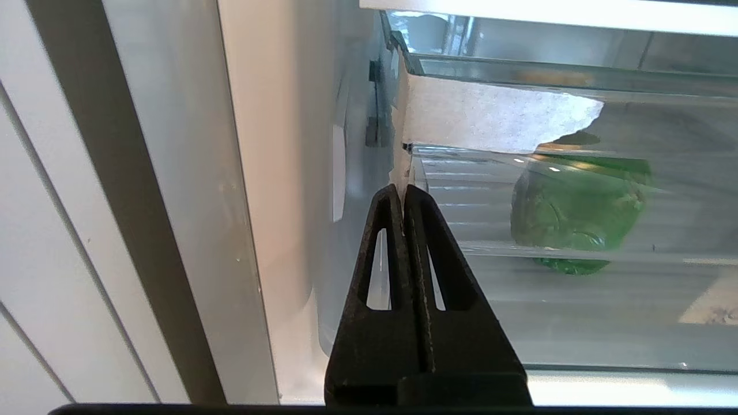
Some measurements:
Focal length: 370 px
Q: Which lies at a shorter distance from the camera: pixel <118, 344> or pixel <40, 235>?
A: Pixel <40, 235>.
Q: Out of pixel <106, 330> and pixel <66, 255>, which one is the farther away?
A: Pixel <106, 330>.
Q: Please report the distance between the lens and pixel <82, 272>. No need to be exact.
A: 0.14 metres.
